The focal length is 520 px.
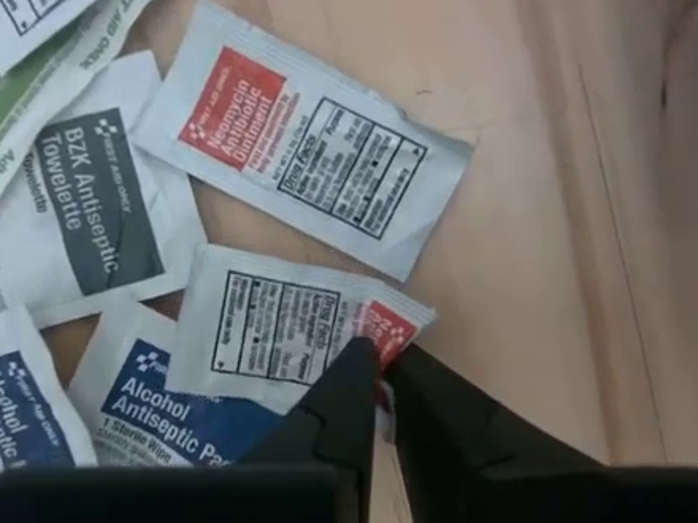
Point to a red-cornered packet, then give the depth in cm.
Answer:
(286, 327), 10.2 cm

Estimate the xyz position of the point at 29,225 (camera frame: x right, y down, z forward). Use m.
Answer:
(-0.066, -0.007, 0.104)

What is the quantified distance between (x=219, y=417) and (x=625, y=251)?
0.291 ft

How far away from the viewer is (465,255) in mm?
104

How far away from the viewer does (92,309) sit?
0.104 m

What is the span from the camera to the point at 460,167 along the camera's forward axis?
0.341 ft

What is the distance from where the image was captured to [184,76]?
104 mm

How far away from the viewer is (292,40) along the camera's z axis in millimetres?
105

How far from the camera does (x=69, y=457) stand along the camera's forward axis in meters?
0.104

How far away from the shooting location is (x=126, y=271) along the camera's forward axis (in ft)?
0.337

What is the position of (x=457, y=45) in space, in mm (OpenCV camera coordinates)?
(22, -43, 104)

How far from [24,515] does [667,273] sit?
113 millimetres

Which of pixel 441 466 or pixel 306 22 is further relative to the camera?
pixel 306 22

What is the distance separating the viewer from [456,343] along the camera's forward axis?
0.341 feet

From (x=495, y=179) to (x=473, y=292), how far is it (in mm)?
23
